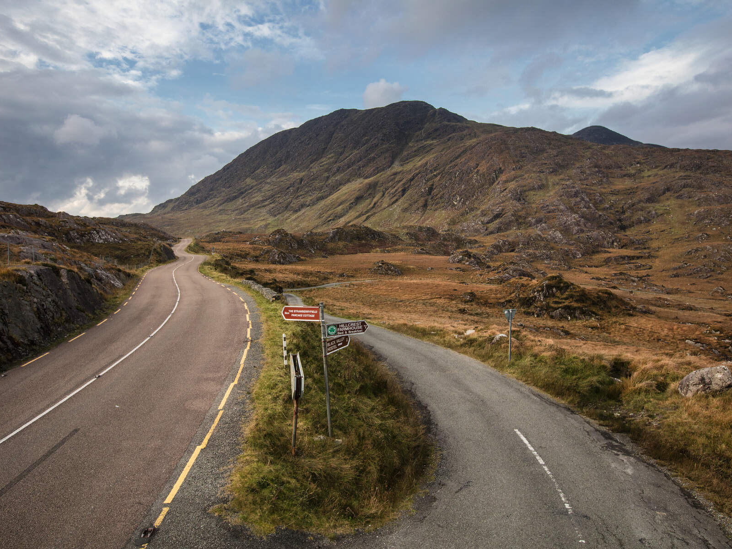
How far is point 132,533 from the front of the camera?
5.51 meters

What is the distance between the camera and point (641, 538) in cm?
670

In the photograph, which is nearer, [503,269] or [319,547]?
[319,547]

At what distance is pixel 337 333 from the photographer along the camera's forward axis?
27.3ft

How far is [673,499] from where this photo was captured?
25.8 ft

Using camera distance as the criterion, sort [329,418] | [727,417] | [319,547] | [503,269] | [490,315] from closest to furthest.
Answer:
[319,547], [329,418], [727,417], [490,315], [503,269]

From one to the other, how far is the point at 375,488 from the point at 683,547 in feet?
19.4

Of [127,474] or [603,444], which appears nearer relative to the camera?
[127,474]

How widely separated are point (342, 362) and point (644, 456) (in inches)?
399

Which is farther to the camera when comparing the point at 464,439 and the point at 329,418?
the point at 464,439

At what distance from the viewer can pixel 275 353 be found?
13.8 metres

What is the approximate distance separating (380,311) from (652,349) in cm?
2344

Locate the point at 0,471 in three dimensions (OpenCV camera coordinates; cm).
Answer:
(-759, 410, 673)

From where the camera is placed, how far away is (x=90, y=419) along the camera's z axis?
28.9ft

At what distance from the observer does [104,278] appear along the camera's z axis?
2815cm

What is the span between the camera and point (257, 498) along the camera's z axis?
639 centimetres

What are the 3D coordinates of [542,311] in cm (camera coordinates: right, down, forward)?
(2082, 444, 4013)

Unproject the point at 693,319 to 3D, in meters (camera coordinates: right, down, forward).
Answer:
(38.19, 5.35, 40.22)

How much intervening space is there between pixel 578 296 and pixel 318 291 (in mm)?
34384

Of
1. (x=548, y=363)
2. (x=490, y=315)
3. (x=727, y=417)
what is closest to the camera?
(x=727, y=417)

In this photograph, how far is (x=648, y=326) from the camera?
34.6 metres

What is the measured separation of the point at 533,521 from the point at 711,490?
4.74 metres

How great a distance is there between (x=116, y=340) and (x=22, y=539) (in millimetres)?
12386
